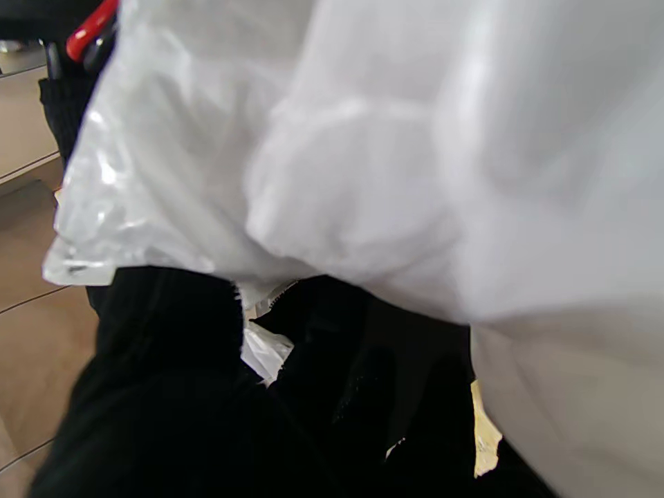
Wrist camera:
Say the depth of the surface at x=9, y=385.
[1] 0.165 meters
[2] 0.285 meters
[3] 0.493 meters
3
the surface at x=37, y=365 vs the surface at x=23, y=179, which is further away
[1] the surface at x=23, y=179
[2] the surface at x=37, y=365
1
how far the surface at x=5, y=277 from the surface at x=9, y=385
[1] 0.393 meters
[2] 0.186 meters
2
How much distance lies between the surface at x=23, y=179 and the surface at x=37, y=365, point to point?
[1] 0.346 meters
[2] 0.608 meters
1
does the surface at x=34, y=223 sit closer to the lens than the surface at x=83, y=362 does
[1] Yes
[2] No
2
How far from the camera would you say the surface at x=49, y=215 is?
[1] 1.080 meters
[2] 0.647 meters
2
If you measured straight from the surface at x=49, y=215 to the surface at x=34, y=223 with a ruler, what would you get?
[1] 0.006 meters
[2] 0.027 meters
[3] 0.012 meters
2
